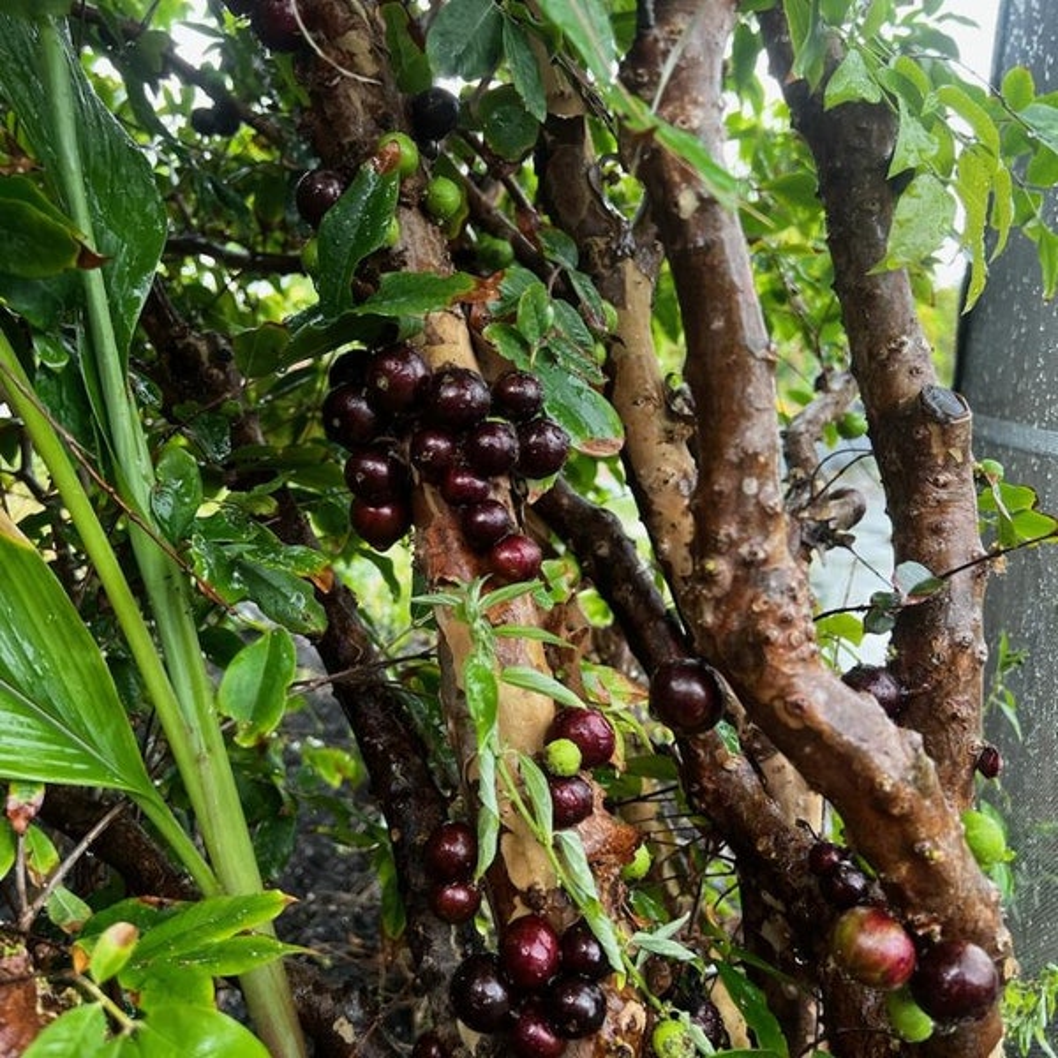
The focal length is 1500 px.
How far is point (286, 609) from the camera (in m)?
0.481
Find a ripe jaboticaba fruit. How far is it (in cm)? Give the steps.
Pixel: (873, 947)
Edges: (840, 917), (907, 979)
Span in the image = sqrt((907 - 840)^2 + (979 - 917)^2) = 91 px
Physical span: about 2.6 cm
Depth = focal length * physical span / span in the image = 1500 * 2.6 / 91 = 42.9 cm
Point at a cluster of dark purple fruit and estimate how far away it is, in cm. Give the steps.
Pixel: (441, 447)
Edges: (330, 383), (540, 551)
Span in the image = sqrt((540 - 330)^2 + (551 - 383)^2) = 269 px
Physical span: about 8.6 cm
Depth = focal length * physical span / span in the image = 1500 * 8.6 / 269 = 48.0 cm
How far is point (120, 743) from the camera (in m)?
0.445
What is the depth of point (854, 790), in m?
0.417
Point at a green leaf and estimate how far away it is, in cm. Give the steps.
Pixel: (353, 235)
Edges: (323, 314), (378, 171)
Span in the image = sqrt((378 - 323)^2 + (314 - 171)^2) = 153 px
Physical span: about 4.9 cm
Depth = focal length * physical span / span in the image = 1500 * 4.9 / 153 = 48.0 cm
